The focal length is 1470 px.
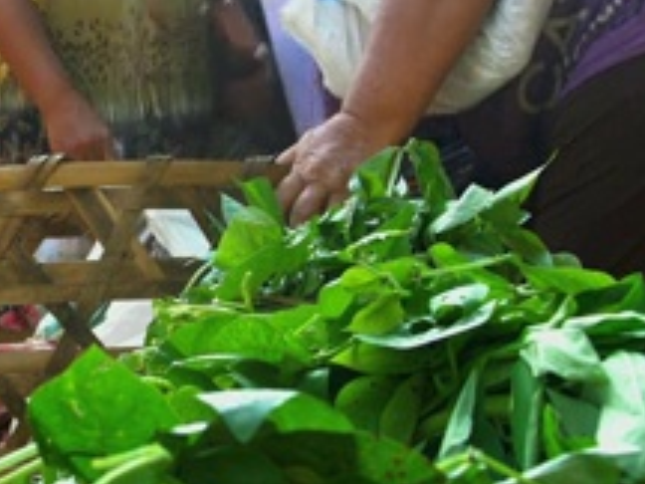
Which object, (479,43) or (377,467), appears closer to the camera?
(377,467)

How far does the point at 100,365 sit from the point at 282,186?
88 cm

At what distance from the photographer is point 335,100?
217 cm

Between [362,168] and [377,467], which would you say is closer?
[377,467]

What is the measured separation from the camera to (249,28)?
251 cm

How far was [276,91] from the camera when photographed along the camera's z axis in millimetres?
2518

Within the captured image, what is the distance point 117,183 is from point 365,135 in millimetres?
323

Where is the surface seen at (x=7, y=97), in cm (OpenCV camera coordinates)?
(-56, -26, 256)

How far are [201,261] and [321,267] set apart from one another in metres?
0.33

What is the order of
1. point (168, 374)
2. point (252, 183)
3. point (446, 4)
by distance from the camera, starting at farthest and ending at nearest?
point (446, 4), point (252, 183), point (168, 374)

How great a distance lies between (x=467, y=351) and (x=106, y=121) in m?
1.59

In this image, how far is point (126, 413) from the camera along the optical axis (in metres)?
0.73

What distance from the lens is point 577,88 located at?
1.95m

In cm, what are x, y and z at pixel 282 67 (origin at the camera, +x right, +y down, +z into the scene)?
(-7, -28, 241)

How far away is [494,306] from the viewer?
90 centimetres

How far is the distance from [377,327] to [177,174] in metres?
0.65

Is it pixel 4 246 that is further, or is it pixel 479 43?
pixel 479 43

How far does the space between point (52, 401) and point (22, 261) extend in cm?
77

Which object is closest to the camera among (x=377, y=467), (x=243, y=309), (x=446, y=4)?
(x=377, y=467)

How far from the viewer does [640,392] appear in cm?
77

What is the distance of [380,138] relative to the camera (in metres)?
1.71

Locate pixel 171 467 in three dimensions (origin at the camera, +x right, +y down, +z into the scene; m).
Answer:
(-0.07, 0.11, 0.72)

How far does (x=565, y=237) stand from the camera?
196 centimetres
